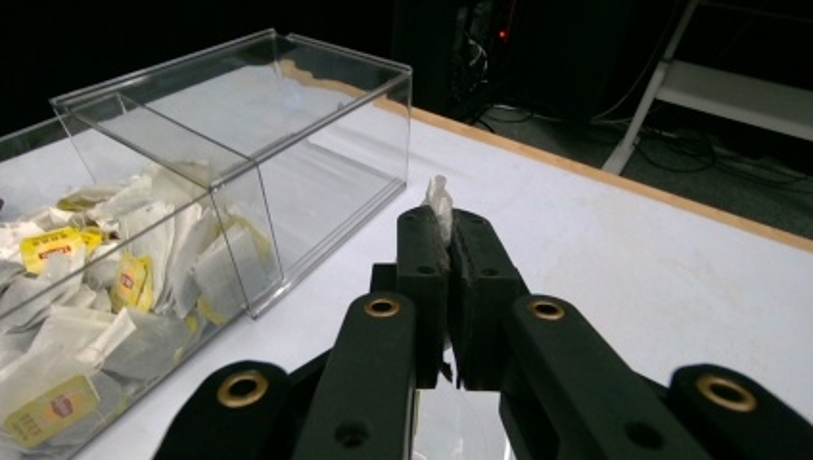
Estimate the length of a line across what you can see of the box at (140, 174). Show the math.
Physical size ≈ 18.0 cm
Endpoints: (78, 90), (243, 314)
Apparent size = sqrt((243 - 78)^2 + (314 - 90)^2) = 278 px
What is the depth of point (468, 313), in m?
0.08
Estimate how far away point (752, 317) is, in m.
0.29
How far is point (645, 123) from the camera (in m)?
1.85
